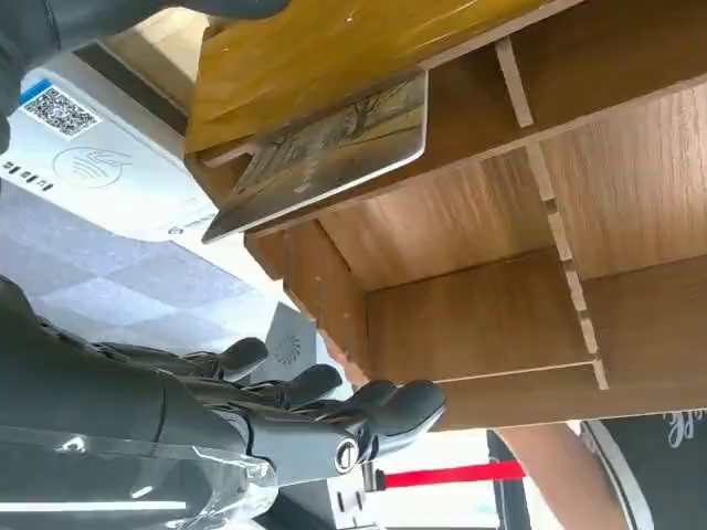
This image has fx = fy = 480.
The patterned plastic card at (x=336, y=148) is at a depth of 11.1 centimetres.
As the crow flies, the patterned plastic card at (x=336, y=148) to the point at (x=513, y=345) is 13.4 centimetres.
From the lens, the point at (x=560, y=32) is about 14.1 centimetres away.
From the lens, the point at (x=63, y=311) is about 226.6 centimetres away.
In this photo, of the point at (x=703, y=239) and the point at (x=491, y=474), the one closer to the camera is the point at (x=703, y=239).
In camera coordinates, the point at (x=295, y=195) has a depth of 10.1 centimetres.
